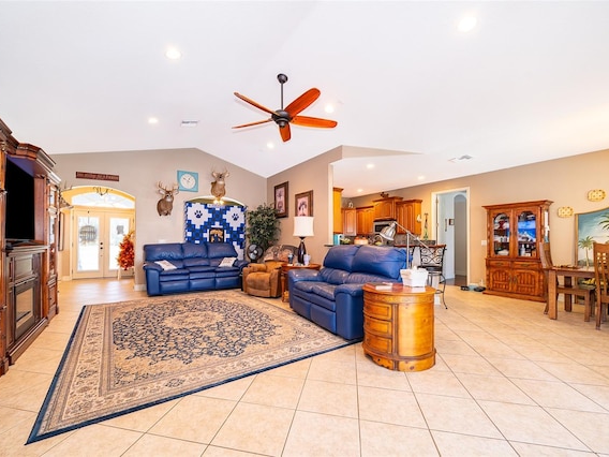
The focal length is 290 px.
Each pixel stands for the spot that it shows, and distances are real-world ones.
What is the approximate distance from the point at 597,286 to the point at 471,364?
238 centimetres

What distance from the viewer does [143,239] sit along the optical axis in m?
6.15

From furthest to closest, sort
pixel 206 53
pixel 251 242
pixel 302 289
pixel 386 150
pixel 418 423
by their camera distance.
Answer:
1. pixel 251 242
2. pixel 386 150
3. pixel 302 289
4. pixel 206 53
5. pixel 418 423

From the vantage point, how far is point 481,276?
638 centimetres

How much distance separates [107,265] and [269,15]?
8130 mm

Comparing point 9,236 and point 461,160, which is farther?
point 461,160

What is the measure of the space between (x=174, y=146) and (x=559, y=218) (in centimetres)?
756

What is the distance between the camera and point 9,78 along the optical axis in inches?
110

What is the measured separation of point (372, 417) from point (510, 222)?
17.6 ft

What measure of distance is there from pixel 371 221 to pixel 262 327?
5.69 metres

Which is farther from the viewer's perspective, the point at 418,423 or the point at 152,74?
the point at 152,74

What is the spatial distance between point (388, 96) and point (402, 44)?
2.77ft

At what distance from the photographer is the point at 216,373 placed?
234 cm

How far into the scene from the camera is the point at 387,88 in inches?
136

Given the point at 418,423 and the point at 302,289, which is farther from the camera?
the point at 302,289

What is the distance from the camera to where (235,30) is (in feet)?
9.04

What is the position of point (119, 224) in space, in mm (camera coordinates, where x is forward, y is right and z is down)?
(8171, -5314, -105)

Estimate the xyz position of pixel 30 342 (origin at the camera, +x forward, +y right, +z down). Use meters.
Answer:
(2.90, -2.83, 1.18)

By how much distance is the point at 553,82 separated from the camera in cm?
307

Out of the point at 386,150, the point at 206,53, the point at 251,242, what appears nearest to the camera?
the point at 206,53

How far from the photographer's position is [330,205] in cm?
524

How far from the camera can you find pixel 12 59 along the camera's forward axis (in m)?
2.54

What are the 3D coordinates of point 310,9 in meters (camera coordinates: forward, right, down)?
(2.52, 0.04, -1.88)
